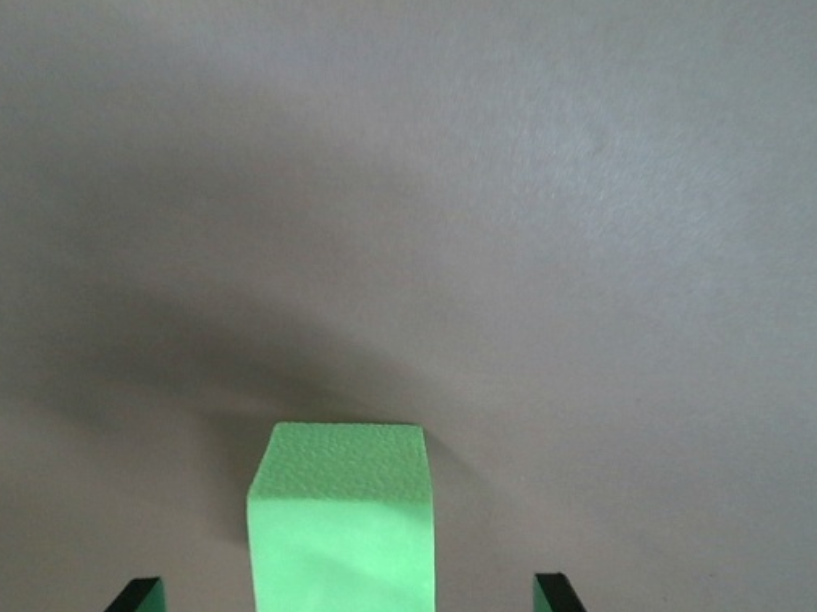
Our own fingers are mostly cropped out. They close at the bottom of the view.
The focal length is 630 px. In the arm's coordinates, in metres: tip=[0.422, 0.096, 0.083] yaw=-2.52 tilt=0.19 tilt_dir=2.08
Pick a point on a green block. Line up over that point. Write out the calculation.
Green block: at (341, 494)
Going straight down, the gripper lands at: (357, 534)
Gap right in the image ≈ -0.005 m
Gap up in the image ≈ 0.010 m
Image right, in the arm's axes = (cos(yaw), sin(yaw)) = (cos(-2.52), sin(-2.52)) = (-0.813, -0.582)
Image up, in the arm's axes = (-sin(yaw), cos(yaw)) = (0.582, -0.813)
Move = gap right × image right + gap up × image up = -0.005 × (-0.813, -0.582) + 0.010 × (0.582, -0.813) = (0.010, -0.005) m
Target = tip + move = (0.422, 0.096) + (0.010, -0.005) = (0.432, 0.091) m
Length of the move = √(0.010² + (-0.005)²) = 0.011 m
Lined up already (within 0.02 m)? 0.011 < 0.02, so yes
